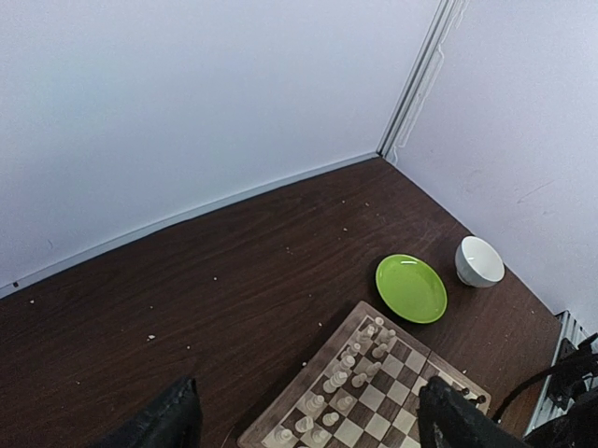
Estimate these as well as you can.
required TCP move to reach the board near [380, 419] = right by 94 mm, down by 289 mm, forward by 166 mm
